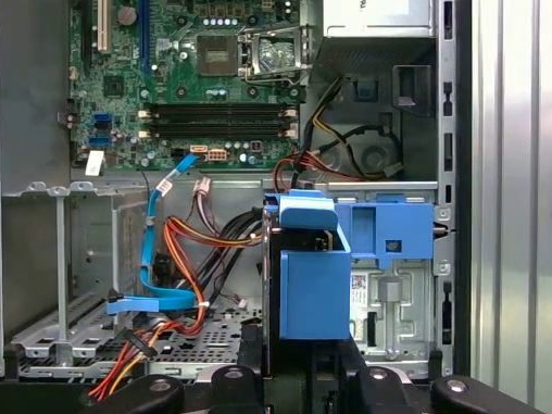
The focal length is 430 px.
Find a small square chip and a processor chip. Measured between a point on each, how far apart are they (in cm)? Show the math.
Small square chip: at (113, 85), depth ~ 44.7 cm
Processor chip: at (217, 52), depth ~ 44.6 cm
Gap in the image plane ~ 11.4 cm
Depth gap = 44.7 - 44.6 = 0.1 cm
Total distance = sqrt(gap in the image plane**2 + depth gap**2) = sqrt(11.4**2 + 0.1**2) = 11.4 cm
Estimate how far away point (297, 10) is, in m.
0.444
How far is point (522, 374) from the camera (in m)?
0.471
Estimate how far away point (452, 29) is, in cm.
29.7
